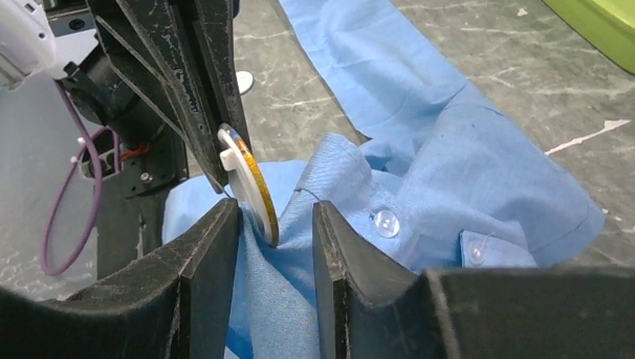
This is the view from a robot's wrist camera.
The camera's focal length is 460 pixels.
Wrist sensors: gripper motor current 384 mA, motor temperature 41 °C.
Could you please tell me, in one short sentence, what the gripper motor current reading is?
The gripper motor current reading is 384 mA.
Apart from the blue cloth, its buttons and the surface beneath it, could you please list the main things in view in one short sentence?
There are black gripper parts, a purple cable, a white piece with a yellow-orange edge, a small white disc and part of a bright green object.
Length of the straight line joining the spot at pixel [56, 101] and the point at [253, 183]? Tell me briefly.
Roughly 67.5 cm in a straight line.
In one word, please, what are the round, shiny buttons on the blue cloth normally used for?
Fastening
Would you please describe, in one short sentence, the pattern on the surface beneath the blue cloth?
It has a mottled grey, marble-like pattern with some paler streaks.
